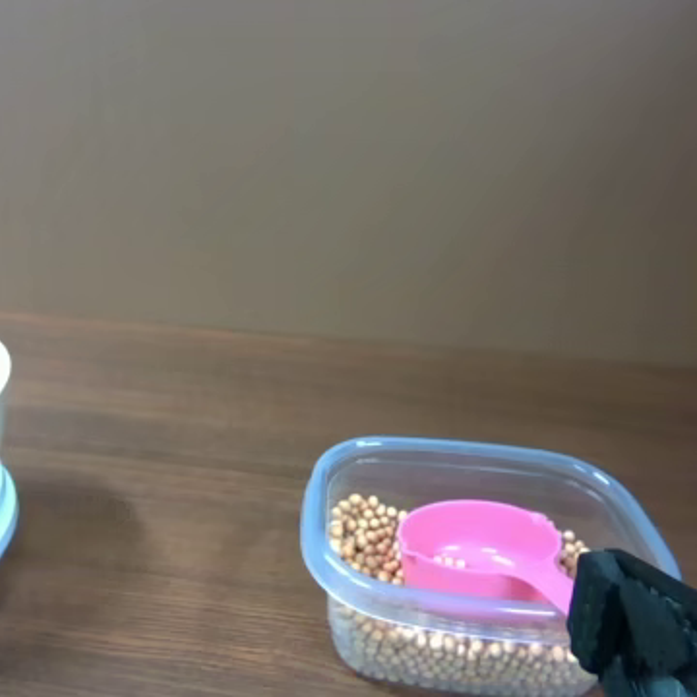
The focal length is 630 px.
Query: Do you know how far the fingertips are from the pink scoop? Roughly is fine.
Result: 26 centimetres
